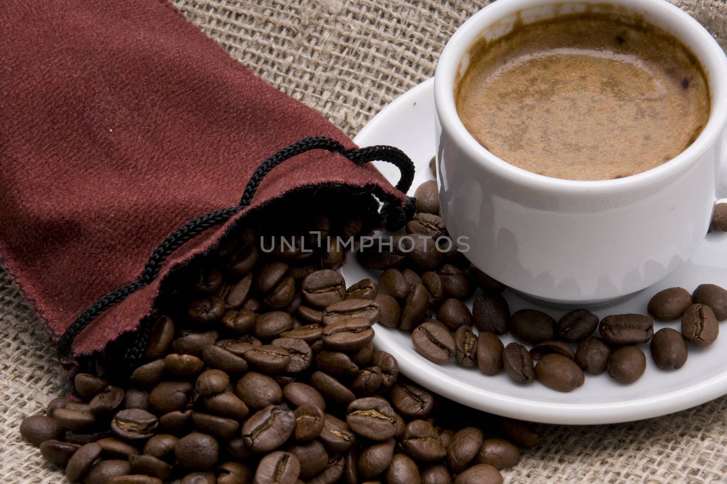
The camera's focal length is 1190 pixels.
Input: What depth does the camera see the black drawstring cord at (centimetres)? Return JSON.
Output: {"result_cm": 25.4}
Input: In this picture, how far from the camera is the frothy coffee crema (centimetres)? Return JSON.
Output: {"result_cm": 26.2}
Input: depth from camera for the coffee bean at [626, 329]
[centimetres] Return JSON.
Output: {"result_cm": 25.6}
